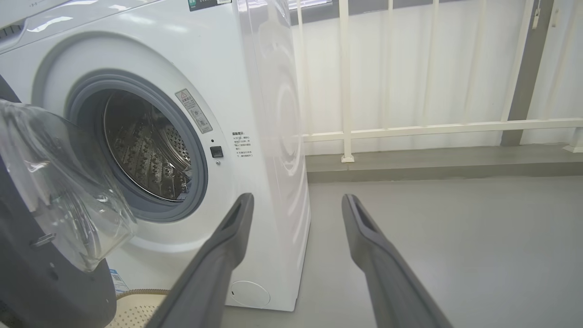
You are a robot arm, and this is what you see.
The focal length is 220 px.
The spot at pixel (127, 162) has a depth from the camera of 70.0 cm.
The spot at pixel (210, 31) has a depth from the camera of 32.1 cm.
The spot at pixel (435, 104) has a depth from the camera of 120.6 cm.
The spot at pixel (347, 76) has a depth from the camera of 115.9 cm.
